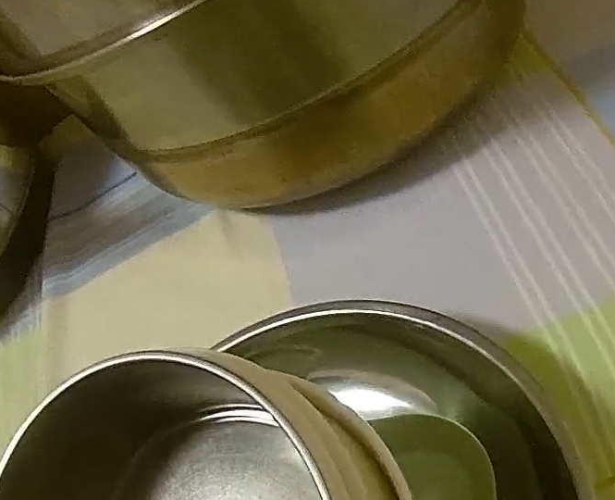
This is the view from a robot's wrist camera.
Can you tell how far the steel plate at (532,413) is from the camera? The depth is 8.6in.
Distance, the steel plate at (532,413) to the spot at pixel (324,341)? The distance is about 3.6in.
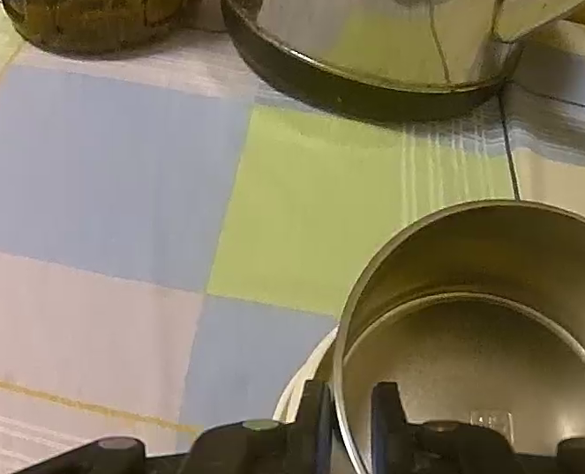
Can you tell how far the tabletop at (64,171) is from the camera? The depth is 14.2in.
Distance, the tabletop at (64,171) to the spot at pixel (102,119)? The distance is about 1.9in.
